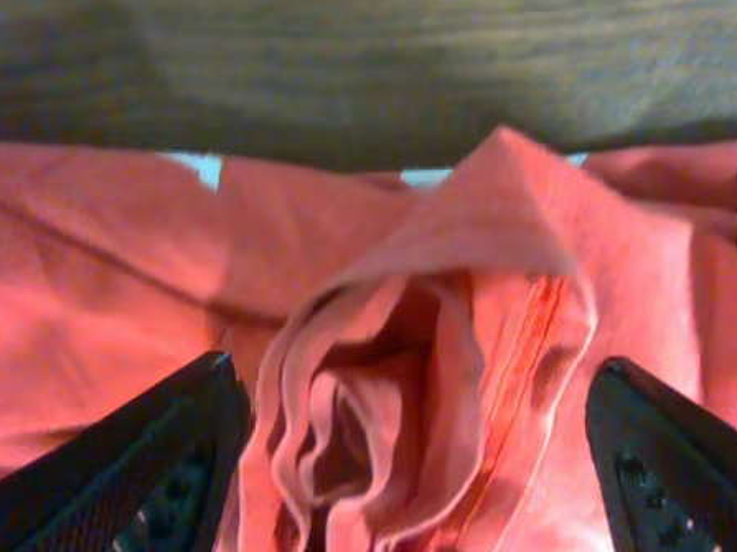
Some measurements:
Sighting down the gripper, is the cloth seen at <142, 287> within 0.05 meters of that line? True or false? False.
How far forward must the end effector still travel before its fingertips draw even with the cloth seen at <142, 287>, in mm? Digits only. 49
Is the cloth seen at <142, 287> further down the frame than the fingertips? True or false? False.
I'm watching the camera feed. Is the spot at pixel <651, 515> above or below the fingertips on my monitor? Below.
